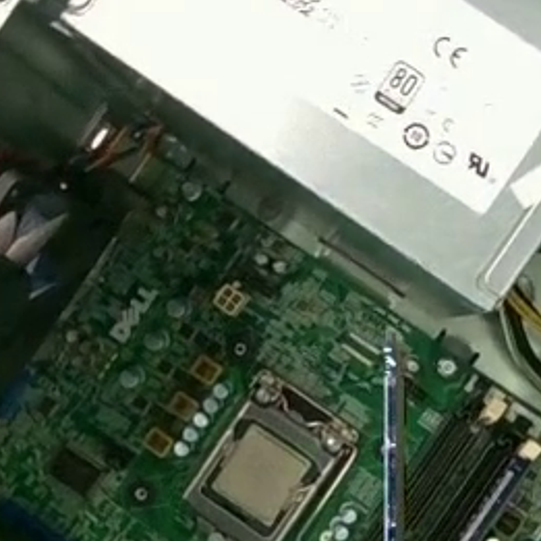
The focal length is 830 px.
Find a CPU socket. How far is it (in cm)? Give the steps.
Position in the image: (282, 454)
Endpoints: (228, 535), (315, 404)
Apparent span = √((315 − 228)² + (535 − 404)²) = 157 px
Real span ≈ 6.5 cm
Depth = focal length × real span ÷ apparent span = 830 × 6.5 ÷ 157 = 34.4 cm
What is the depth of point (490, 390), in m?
0.343
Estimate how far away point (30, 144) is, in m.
0.259
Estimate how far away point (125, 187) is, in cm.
32.0
